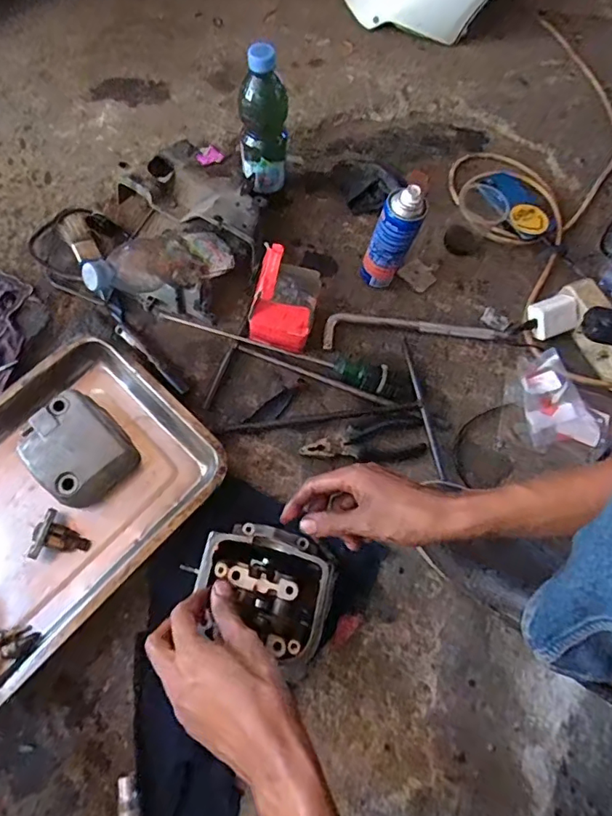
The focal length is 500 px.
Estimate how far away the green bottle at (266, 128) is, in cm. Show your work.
Opposite edges: (263, 41), (263, 197)
Physical size across the view ≈ 21.1 cm
Size in the image = 197 - 41 = 156 px
Depth = focal length · physical size / size in the image = 500 · 21.1 / 156 = 67.6 cm
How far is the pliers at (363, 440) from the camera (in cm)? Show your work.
Opposite edges: (298, 453), (421, 429)
Physical size across the view ≈ 15.6 cm
Size in the image = √((421 - 298)² + (453 - 429)²) = 125 px
Depth = focal length · physical size / size in the image = 500 · 15.6 / 125 = 62.4 cm
